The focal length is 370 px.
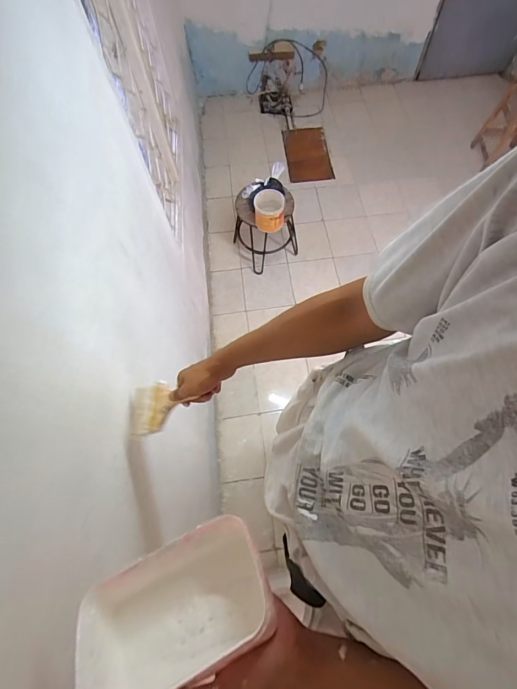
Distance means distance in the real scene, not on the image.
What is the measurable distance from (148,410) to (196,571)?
1.085 feet

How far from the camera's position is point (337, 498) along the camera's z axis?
1.227 ft

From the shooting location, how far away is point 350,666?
0.419m

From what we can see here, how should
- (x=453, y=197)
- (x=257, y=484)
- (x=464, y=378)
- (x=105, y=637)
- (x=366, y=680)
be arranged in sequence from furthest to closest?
(x=257, y=484)
(x=105, y=637)
(x=366, y=680)
(x=453, y=197)
(x=464, y=378)

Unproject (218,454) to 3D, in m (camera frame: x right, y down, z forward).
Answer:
(-0.188, 0.525, 2.001)

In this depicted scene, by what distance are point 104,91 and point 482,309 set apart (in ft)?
3.115

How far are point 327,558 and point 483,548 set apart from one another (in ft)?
0.616

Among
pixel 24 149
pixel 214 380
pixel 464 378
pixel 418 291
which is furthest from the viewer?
pixel 24 149

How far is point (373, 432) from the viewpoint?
0.347m

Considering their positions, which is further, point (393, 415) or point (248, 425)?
point (248, 425)

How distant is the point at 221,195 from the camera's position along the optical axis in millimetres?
2655

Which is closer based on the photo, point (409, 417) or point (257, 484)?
point (409, 417)

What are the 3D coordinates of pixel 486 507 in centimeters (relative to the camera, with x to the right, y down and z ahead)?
(12.9, 8.8, 22.1)

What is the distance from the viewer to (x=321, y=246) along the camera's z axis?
2400 millimetres

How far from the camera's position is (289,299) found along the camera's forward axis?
2.308 meters

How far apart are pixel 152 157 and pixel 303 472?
1366mm

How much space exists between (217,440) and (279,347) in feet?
5.202

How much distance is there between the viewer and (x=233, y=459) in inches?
78.75

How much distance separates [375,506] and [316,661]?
7.96 inches

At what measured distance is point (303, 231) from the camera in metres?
2.439

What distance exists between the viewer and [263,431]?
6.700 ft

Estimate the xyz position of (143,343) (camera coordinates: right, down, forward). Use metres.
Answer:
(-0.282, -0.015, 0.960)

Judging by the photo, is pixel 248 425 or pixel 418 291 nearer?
pixel 418 291
